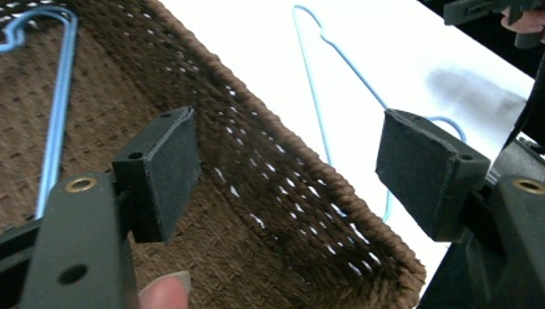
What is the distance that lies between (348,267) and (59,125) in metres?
0.247

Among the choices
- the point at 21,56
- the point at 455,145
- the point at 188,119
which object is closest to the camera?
the point at 455,145

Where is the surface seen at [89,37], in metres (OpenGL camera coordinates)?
(-0.187, 0.120, -0.287)

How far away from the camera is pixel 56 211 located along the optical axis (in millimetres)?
64

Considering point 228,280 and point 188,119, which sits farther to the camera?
point 228,280

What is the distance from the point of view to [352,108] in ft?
1.107

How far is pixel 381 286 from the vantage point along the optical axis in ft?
0.425

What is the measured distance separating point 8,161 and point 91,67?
0.361 feet

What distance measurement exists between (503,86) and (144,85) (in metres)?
0.524

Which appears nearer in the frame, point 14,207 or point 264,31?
point 14,207

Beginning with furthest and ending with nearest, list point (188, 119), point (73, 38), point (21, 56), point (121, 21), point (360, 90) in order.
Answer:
point (360, 90)
point (73, 38)
point (21, 56)
point (121, 21)
point (188, 119)

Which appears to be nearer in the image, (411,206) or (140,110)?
(411,206)

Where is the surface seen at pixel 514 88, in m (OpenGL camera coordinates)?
(0.390, 0.107, -0.452)

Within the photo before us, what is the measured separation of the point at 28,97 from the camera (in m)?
0.240

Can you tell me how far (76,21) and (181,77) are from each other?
19.2 centimetres

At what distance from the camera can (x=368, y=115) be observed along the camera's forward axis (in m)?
0.338

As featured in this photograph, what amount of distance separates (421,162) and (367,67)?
332mm

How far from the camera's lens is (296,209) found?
170 millimetres

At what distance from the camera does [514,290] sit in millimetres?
54

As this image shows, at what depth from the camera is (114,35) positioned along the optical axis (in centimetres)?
24.6

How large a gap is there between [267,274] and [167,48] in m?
0.176

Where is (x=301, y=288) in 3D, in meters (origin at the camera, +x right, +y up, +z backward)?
(0.023, -0.103, -0.216)

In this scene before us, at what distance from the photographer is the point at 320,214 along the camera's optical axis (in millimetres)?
154
